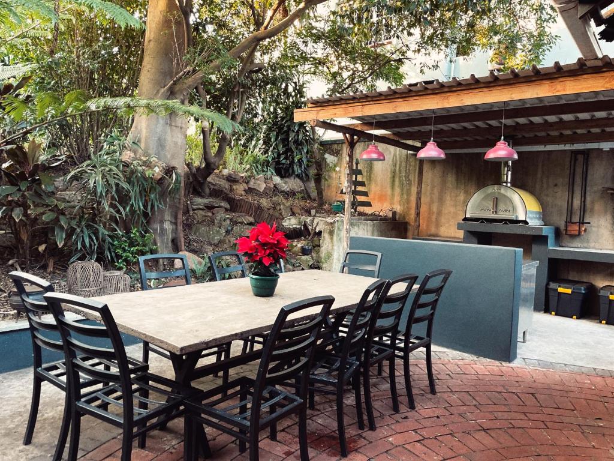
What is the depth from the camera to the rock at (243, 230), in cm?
714.8
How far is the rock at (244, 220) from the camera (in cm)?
733.2
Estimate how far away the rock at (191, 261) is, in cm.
569.3
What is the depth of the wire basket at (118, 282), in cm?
426.6
